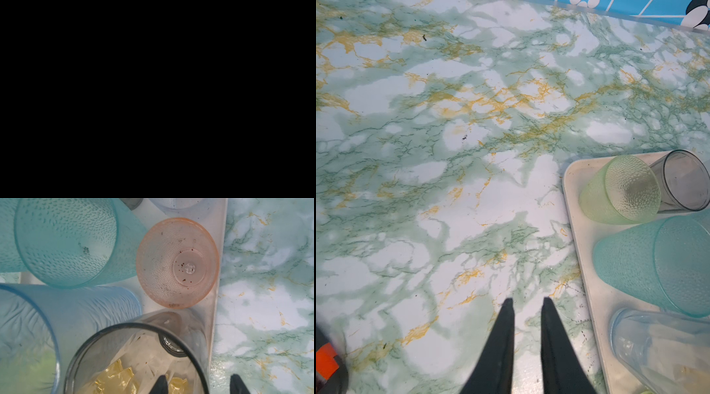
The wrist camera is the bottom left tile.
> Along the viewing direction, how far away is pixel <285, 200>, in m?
Maybe 0.182 meters.
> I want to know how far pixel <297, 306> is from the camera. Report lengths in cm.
Roughly 18.9 centimeters.
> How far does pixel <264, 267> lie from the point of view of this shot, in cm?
I'd say 19.7 centimeters.
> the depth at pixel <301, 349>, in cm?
That's 19.2 centimeters.
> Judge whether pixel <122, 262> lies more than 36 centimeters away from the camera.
nope
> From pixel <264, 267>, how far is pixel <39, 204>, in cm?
Just about 22.4 centimeters.
